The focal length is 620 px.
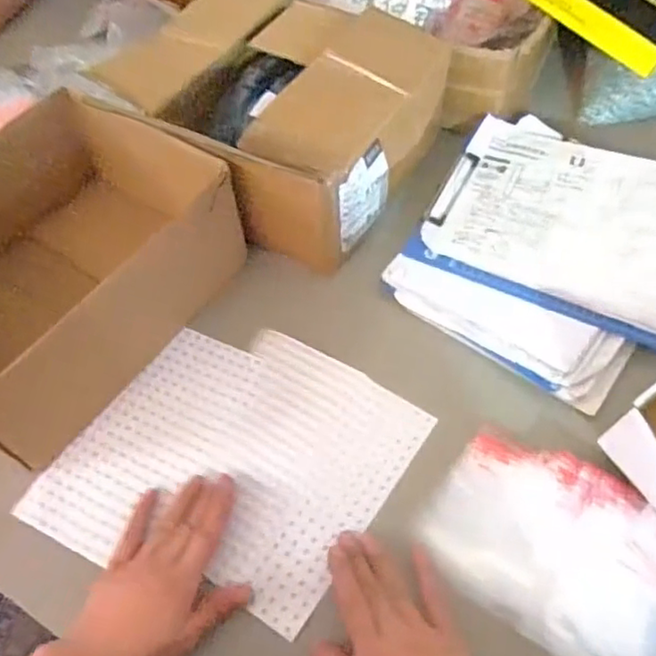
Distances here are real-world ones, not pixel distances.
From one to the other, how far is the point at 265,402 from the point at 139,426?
0.119 m

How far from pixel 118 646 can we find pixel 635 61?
2.467ft

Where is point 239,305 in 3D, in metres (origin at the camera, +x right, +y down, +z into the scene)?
(-0.097, -0.024, 0.684)

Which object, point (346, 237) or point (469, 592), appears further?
point (346, 237)

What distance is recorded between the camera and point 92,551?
522 mm

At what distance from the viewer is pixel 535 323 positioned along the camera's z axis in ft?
1.990

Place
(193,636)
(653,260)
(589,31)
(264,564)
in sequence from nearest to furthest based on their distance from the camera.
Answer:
(193,636), (264,564), (653,260), (589,31)

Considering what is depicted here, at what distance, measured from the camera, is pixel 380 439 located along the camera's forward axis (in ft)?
1.869

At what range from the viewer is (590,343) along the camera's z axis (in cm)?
59.3

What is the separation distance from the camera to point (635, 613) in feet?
1.546

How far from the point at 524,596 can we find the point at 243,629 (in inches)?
8.98

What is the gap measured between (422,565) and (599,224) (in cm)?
39.9

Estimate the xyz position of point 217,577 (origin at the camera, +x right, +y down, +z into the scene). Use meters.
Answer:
(-0.091, 0.204, 0.505)

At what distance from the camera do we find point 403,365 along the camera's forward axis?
26.78 inches

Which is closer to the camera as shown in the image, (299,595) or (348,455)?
(299,595)

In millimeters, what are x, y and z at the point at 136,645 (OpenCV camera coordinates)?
(-139, 231, 448)

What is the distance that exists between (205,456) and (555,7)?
0.624 m

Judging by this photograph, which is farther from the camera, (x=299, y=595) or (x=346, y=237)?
(x=346, y=237)

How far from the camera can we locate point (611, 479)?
20.60 inches

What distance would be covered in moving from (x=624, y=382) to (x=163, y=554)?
0.442 m

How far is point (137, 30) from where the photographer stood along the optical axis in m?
0.853

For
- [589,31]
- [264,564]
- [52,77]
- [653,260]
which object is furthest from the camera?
[52,77]

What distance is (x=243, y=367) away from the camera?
61.6cm
